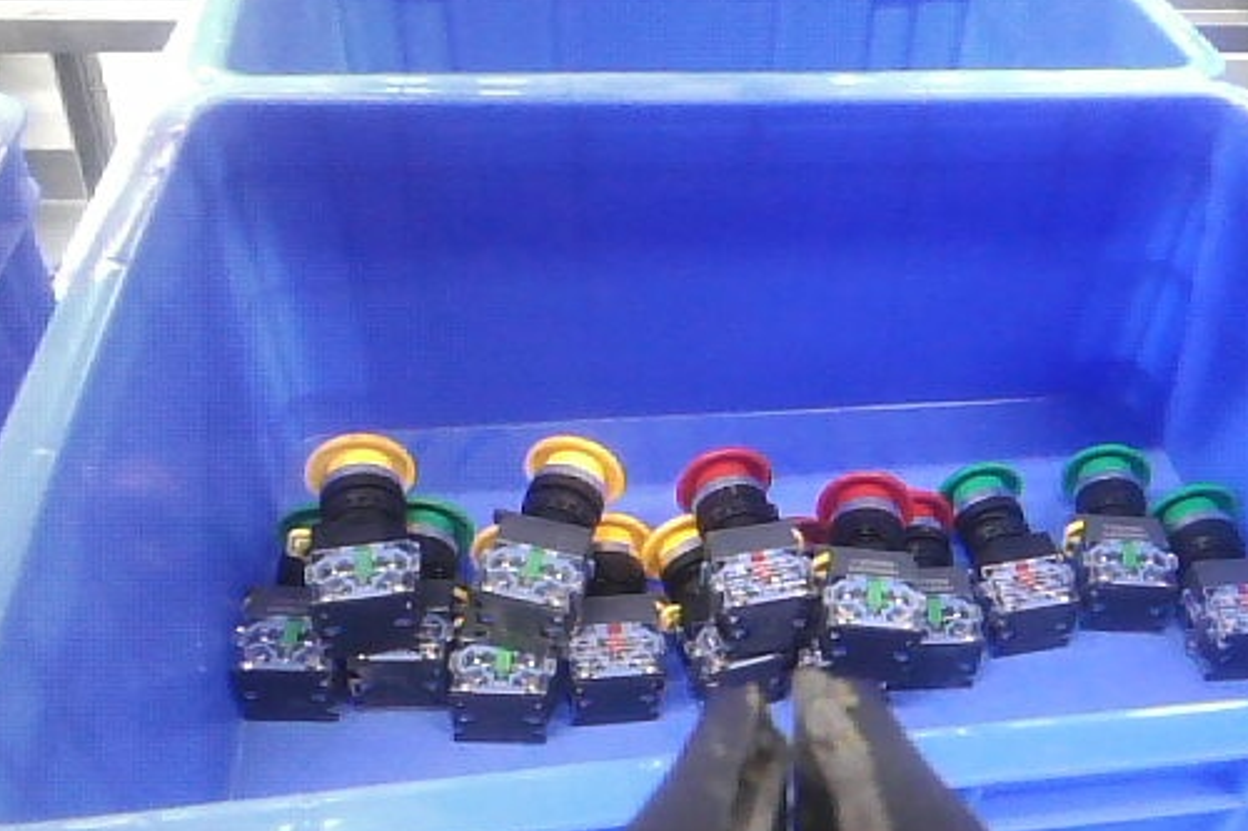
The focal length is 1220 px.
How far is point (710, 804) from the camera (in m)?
0.089
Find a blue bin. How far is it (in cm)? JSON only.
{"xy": [295, 6], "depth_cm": 62.2}
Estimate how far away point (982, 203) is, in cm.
52.5
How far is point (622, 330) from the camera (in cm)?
53.7
